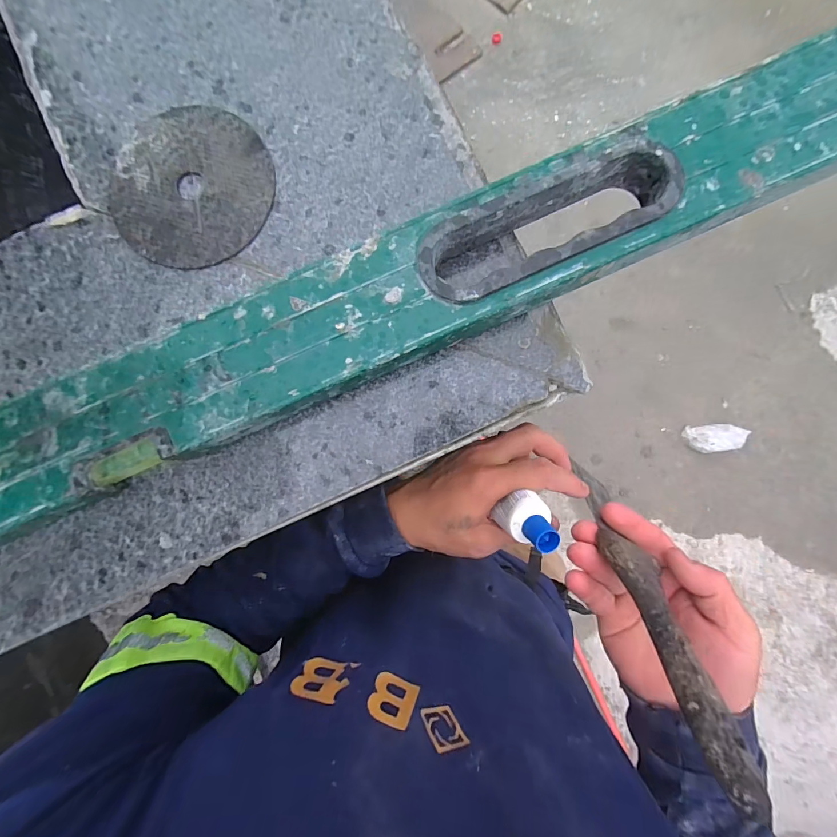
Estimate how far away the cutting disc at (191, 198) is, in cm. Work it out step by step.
Endpoints: (108, 191), (276, 189)
Real size ≈ 9.1 cm
Size in the image = √((276 - 108)² + (191 - 189)²) = 168 px
Focal length ≈ 400 px
Depth = focal length × real size / size in the image = 400 × 9.1 / 168 = 21.7 cm
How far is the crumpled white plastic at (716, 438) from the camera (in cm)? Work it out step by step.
Endpoints: (682, 438), (750, 432)
Real size ≈ 22.7 cm
Size in the image = √((750 - 682)² + (438 - 432)²) = 68 px
Depth = focal length × real size / size in the image = 400 × 22.7 / 68 = 133.5 cm
